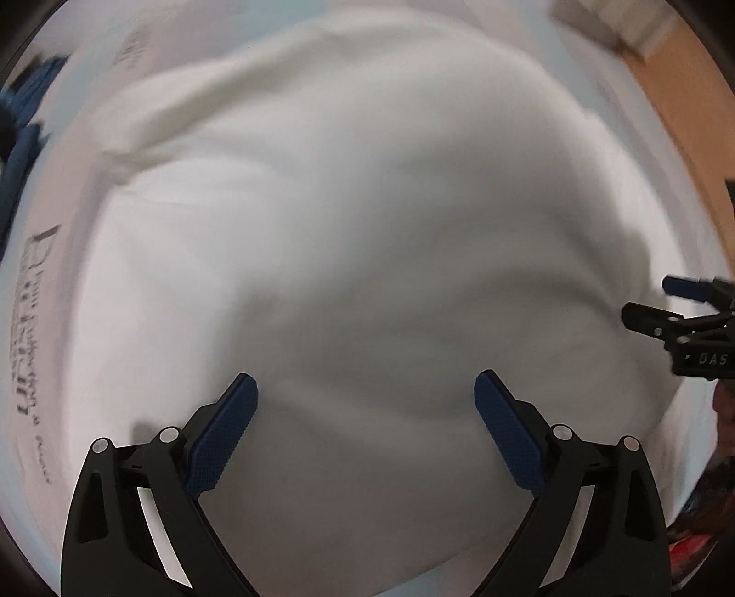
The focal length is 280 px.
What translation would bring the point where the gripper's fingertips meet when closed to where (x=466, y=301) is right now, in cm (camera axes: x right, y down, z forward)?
(5.1, -3.5, 0.2)

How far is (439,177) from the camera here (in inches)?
5.71

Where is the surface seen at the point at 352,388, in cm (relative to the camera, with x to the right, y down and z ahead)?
(-0.5, 3.9, 12.2)

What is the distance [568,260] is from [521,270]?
4.5 cm

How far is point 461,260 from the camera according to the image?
13.6cm

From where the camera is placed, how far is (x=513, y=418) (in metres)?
0.08

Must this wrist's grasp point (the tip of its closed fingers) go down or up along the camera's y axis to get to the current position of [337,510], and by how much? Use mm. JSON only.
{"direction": "down", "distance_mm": 67}

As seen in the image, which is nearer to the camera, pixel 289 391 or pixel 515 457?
pixel 515 457

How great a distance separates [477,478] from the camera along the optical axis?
0.385ft

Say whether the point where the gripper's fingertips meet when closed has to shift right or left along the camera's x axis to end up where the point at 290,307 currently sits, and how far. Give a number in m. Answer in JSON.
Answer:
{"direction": "left", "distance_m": 0.034}

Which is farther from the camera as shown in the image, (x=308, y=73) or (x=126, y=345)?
(x=308, y=73)

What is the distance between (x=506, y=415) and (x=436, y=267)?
0.08 metres

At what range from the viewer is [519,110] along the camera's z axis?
0.17m

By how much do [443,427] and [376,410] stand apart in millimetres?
34

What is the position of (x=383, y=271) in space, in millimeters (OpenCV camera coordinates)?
(9, -14, 131)

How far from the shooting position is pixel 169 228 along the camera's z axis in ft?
0.43

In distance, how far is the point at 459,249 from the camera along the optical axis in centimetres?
13.7

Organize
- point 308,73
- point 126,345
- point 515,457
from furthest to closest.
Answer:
point 308,73, point 126,345, point 515,457

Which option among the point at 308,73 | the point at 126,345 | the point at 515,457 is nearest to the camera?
the point at 515,457

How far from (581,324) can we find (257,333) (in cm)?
18.4

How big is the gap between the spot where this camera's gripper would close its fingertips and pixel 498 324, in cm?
7.2

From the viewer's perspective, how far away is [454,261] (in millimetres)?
135

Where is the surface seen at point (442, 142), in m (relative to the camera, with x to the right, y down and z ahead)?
(0.048, -0.097, 0.148)

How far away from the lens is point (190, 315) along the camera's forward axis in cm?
12.3

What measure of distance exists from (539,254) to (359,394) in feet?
0.41

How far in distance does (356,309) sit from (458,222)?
0.235ft

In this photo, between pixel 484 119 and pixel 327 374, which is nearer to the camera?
pixel 327 374
